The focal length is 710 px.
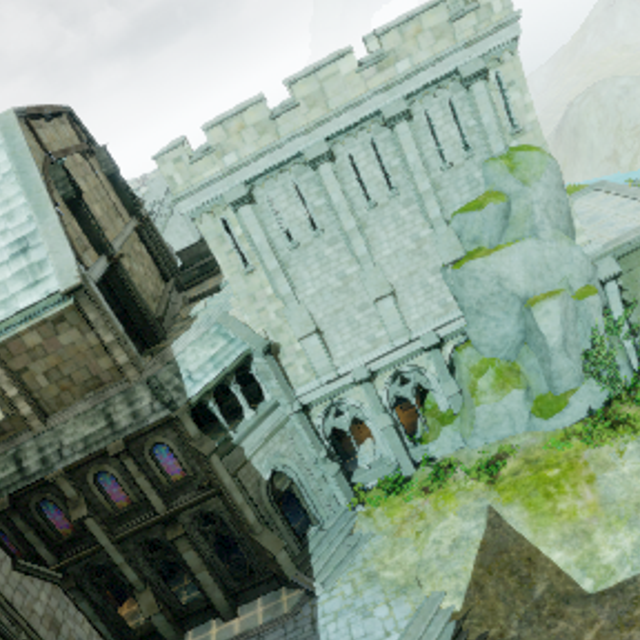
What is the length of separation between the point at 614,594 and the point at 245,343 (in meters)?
16.6

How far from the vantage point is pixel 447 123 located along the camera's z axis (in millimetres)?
28720

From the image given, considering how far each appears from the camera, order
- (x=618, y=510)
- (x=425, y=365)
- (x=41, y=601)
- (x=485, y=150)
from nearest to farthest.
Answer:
1. (x=41, y=601)
2. (x=618, y=510)
3. (x=485, y=150)
4. (x=425, y=365)

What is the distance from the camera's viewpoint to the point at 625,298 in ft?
101

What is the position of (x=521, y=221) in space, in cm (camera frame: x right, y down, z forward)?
(777, -361, 2871)

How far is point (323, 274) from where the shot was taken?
1166 inches

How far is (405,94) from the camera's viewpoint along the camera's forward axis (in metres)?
28.0

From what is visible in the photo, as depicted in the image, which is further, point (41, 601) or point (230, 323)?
point (230, 323)

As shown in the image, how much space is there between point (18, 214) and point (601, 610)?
80.6 ft

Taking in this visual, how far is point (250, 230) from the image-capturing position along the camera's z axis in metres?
28.7

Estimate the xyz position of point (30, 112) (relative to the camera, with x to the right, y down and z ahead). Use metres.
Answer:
(-11.47, -7.92, 30.21)

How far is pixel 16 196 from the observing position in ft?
89.0

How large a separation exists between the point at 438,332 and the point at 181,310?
12.5 metres

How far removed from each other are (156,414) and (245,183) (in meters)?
9.37

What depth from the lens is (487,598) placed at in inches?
940

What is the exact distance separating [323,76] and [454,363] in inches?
488

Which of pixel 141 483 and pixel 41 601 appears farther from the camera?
pixel 141 483

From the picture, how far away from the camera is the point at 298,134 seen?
27.9 metres

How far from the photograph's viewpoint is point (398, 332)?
2998cm

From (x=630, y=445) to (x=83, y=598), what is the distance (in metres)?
22.5

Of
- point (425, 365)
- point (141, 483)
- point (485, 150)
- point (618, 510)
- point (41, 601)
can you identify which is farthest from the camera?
point (425, 365)

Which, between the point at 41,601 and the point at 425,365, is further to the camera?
the point at 425,365

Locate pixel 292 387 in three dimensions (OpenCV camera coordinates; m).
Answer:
(-1.19, 3.01, 30.46)
